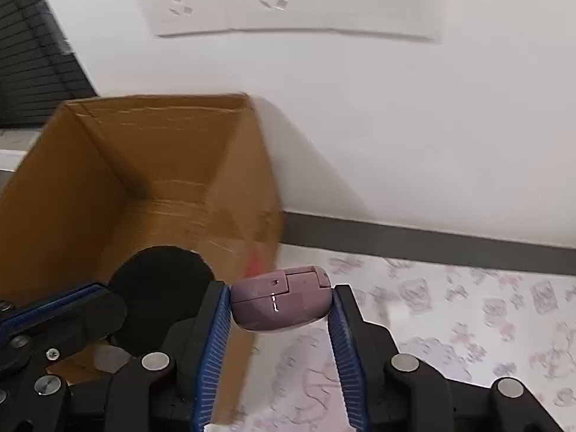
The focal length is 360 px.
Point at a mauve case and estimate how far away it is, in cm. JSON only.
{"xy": [280, 306], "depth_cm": 11.0}
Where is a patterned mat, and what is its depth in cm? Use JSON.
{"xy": [510, 347], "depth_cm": 35.0}
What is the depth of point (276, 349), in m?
0.412
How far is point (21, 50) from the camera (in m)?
0.435
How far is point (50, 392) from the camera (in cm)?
6.3
